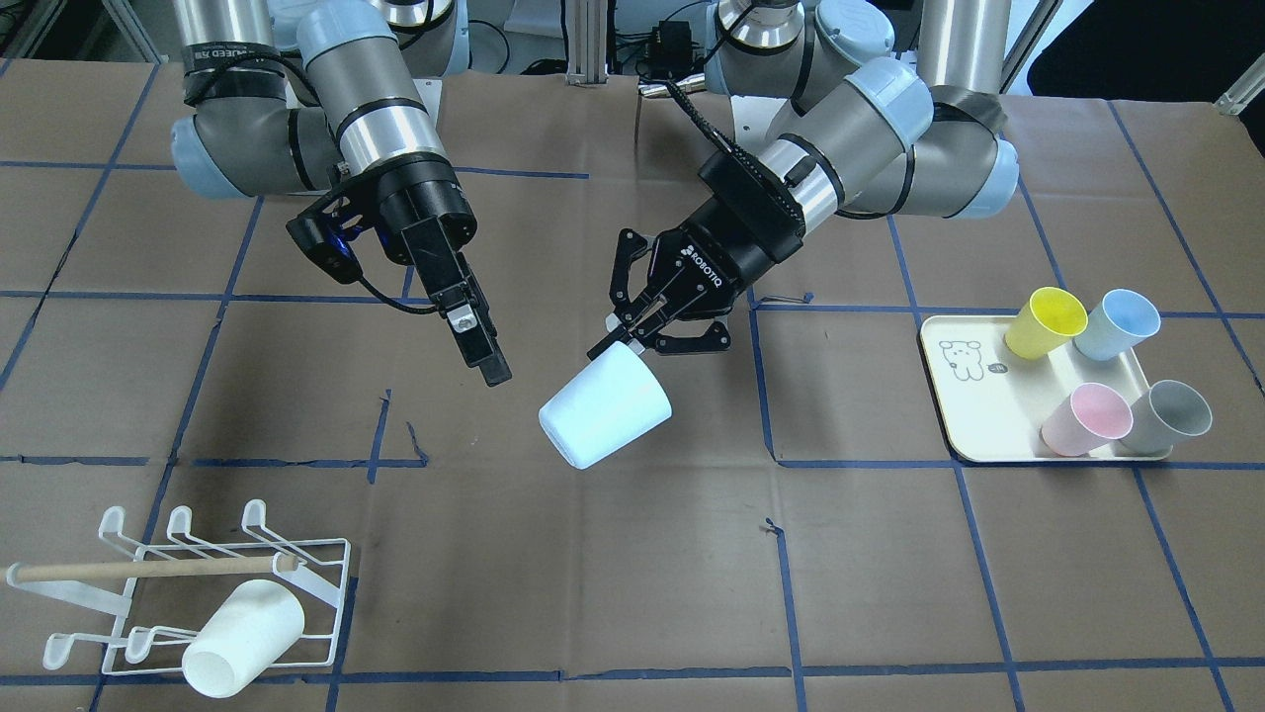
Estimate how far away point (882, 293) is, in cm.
100.2
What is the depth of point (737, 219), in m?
0.523
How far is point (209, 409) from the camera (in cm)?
86.6
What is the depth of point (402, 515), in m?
0.811
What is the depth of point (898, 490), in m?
0.857
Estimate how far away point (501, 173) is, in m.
1.084
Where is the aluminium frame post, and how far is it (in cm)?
(586, 20), 109.2 cm
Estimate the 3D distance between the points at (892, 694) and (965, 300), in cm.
55.7
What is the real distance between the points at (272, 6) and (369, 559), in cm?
71.3
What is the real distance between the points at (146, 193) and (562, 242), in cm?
63.1
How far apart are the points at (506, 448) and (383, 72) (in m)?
0.468
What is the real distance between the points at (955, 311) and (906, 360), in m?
0.120
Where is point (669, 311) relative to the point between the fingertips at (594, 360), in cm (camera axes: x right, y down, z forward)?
6.0, -3.9, -1.6
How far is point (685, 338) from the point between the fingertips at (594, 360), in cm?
7.5
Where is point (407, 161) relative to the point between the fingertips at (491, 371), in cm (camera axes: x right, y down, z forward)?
-6.3, -16.0, -0.4
